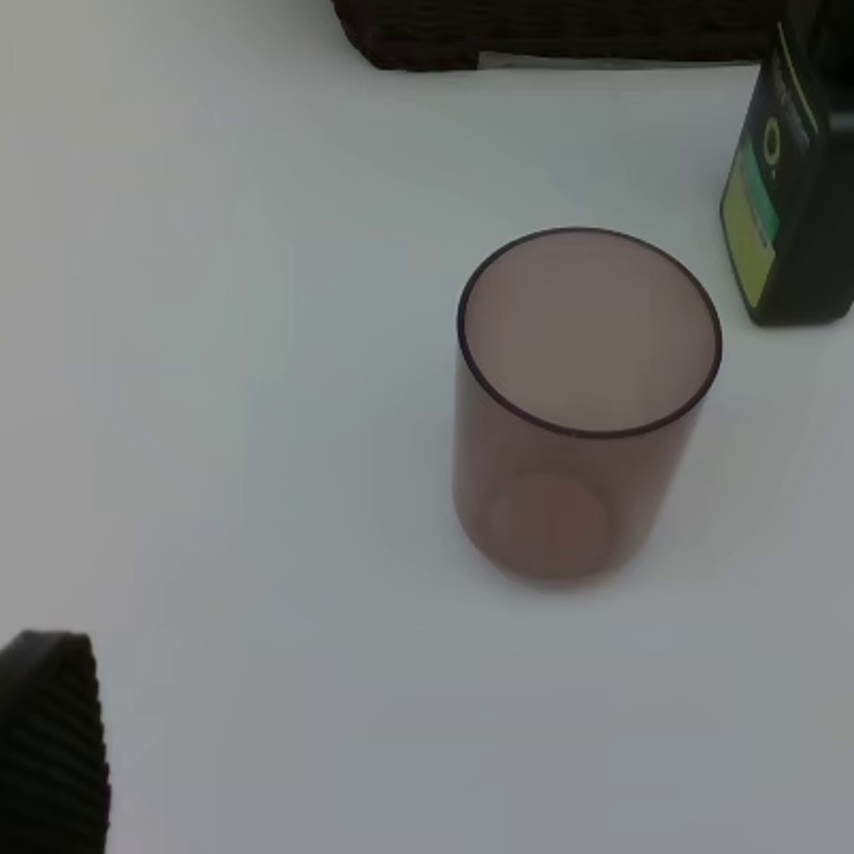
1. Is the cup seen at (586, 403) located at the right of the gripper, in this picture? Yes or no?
Yes.
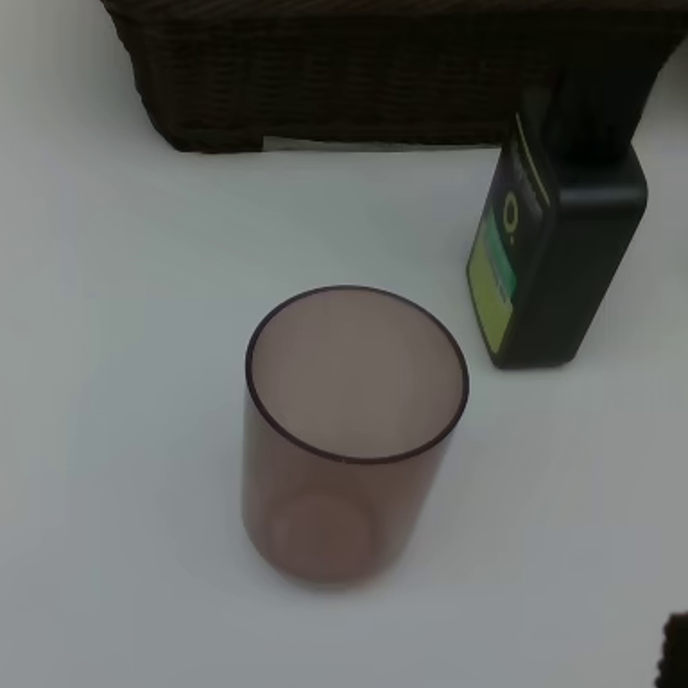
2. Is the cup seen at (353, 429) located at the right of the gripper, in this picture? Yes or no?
Yes.
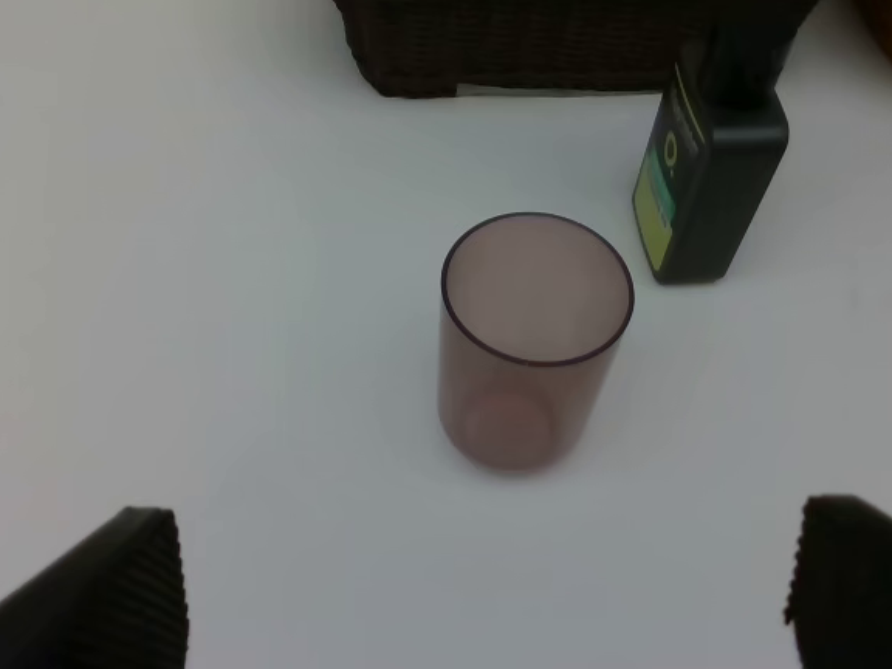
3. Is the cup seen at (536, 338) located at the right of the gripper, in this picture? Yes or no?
Yes.
